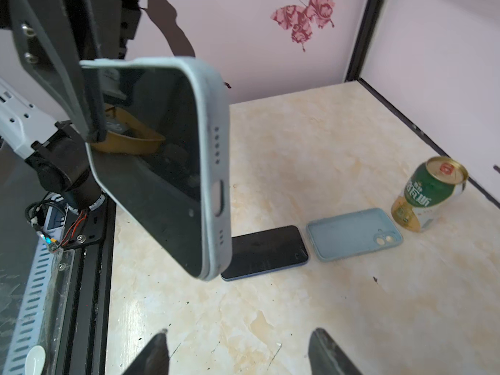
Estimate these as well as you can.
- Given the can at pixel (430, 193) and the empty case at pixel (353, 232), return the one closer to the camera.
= can
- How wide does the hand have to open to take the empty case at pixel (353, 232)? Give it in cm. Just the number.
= 7.6
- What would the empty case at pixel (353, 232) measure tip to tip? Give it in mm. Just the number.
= 156
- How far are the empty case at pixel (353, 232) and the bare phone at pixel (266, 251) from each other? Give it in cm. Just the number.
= 16.2
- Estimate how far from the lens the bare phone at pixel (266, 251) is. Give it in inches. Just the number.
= 16.2
